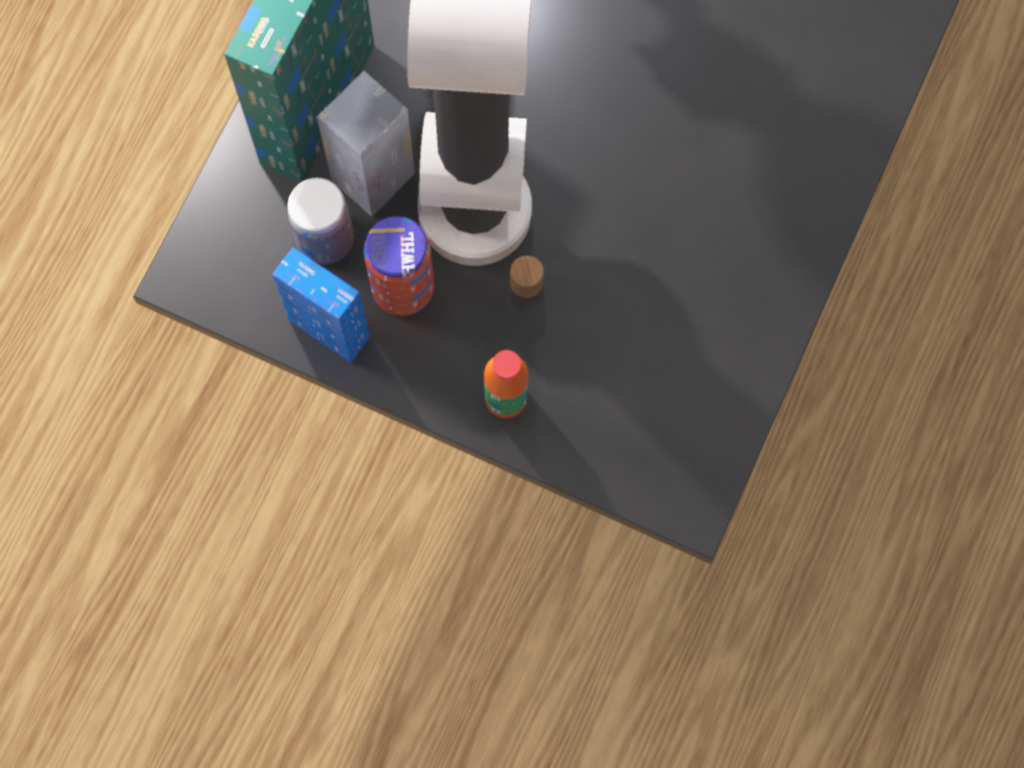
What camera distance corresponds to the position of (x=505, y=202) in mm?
2088

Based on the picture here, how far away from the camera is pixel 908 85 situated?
2315mm

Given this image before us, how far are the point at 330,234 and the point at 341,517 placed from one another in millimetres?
942

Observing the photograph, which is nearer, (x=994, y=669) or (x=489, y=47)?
(x=489, y=47)

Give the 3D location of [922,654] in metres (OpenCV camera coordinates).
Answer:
(0.633, 0.417, 2.971)

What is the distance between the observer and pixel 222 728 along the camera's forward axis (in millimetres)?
2934

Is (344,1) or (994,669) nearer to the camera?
(344,1)

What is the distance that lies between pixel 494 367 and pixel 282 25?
0.422 m

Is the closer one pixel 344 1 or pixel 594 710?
pixel 344 1

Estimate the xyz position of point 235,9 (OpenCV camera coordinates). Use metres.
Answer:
(-0.464, -0.629, 3.236)

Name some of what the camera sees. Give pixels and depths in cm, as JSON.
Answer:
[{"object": "bottle", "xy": [506, 384], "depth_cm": 209.0}, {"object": "cylinder", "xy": [526, 276], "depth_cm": 220.5}]

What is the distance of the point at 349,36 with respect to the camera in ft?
7.200

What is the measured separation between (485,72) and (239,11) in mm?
1553

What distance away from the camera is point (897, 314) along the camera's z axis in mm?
3109

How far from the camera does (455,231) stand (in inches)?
87.67

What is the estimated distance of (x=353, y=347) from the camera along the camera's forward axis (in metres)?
2.190

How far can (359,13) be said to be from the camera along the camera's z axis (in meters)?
2.193

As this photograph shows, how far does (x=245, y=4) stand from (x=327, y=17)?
47.78 inches
